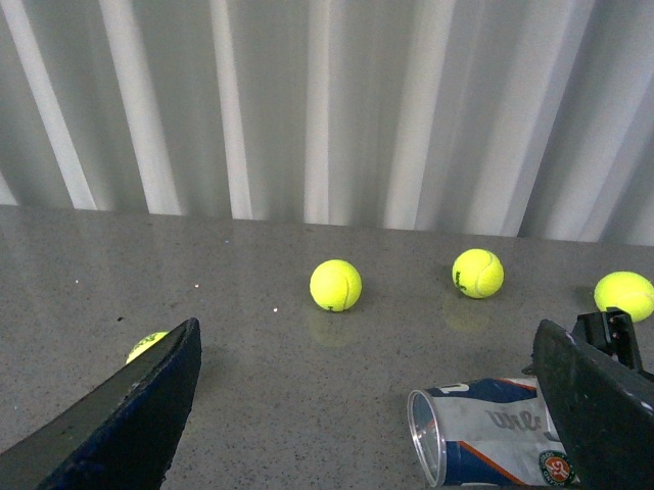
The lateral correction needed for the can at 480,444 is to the right.
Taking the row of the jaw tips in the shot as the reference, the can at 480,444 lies below it.
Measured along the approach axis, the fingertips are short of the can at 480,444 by 10.9 cm.
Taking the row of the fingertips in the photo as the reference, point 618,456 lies below it.
